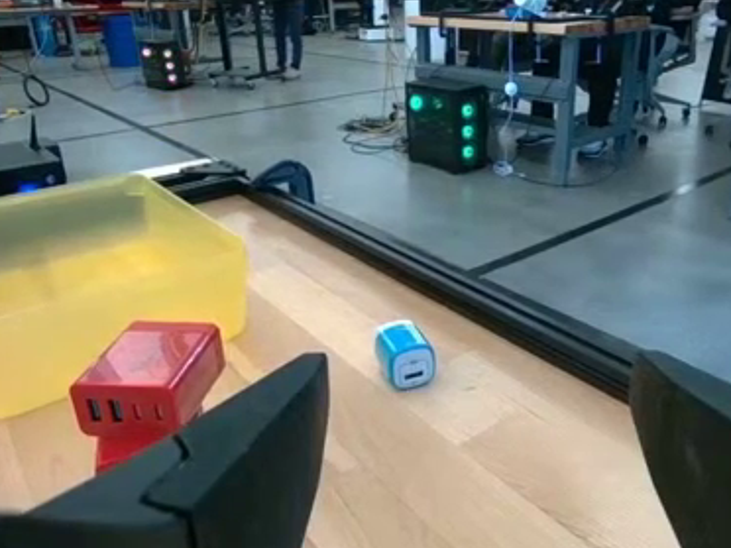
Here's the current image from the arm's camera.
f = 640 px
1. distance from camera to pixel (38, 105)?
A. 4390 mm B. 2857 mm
A
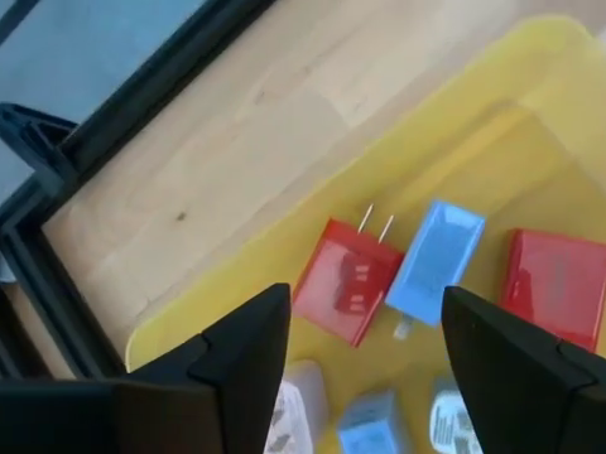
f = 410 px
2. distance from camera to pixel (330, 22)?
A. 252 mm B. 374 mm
A
